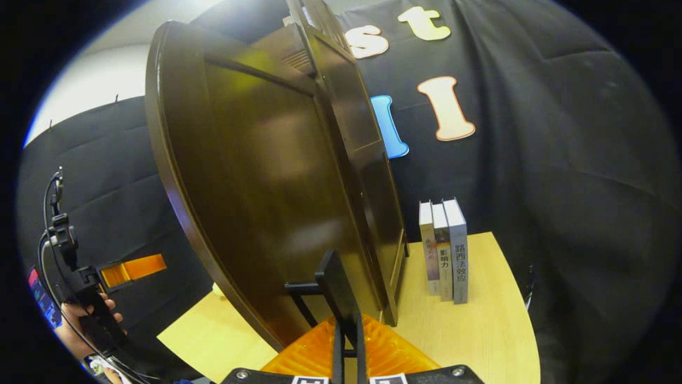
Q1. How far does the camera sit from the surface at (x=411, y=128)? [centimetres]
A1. About 82.7 cm.

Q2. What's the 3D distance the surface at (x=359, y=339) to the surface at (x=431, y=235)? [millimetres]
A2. About 400 mm.

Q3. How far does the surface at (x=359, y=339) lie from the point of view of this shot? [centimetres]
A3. About 8.9 cm.

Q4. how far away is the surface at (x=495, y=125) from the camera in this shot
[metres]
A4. About 0.684 m.

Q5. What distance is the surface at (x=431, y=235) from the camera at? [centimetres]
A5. About 44.3 cm.

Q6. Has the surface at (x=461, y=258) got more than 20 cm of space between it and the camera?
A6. Yes.

